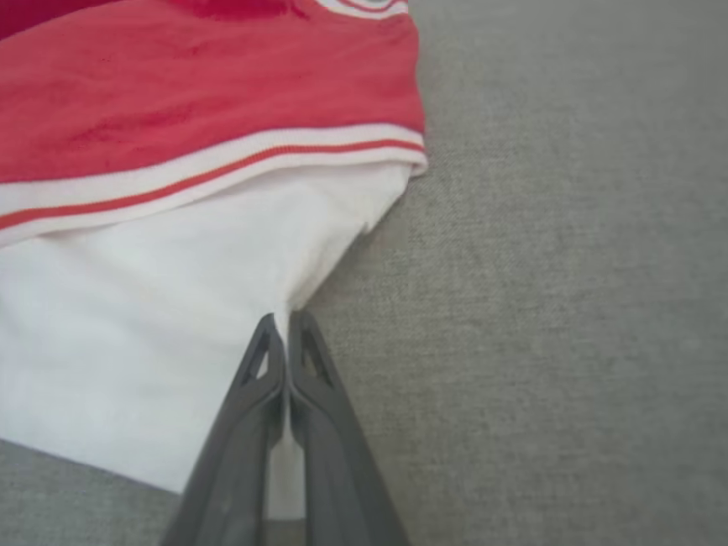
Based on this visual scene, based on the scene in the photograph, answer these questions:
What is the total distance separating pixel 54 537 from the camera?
76 mm

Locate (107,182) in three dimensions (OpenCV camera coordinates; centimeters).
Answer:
(-8.5, -3.0, 12.9)

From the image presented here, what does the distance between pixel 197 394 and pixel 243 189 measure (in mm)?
67

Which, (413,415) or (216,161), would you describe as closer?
(413,415)

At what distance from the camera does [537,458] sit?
0.293ft

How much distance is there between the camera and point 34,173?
125 millimetres

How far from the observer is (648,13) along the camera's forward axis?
20.2cm

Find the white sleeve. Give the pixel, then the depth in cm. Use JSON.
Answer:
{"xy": [123, 340], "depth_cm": 10.4}

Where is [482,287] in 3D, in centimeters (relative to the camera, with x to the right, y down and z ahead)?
(3.0, 0.4, 11.3)

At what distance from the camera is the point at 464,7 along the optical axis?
21.7 cm

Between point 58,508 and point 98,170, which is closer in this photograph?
point 58,508

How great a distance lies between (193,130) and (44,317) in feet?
0.259

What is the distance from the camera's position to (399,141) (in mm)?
145

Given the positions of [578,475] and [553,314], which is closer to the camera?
[578,475]

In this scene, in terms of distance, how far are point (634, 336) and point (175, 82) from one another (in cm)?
17.0

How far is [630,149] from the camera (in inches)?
5.70

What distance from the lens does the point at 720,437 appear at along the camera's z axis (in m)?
0.093

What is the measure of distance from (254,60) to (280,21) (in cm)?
3.2
